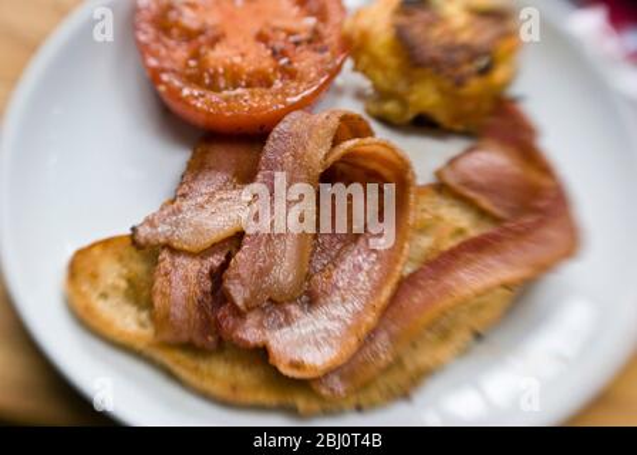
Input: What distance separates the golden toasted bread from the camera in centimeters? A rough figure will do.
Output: 35
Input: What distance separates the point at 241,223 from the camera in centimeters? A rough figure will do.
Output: 35
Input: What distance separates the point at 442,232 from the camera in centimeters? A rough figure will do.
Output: 37
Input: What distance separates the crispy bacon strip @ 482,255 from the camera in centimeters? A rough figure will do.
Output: 36
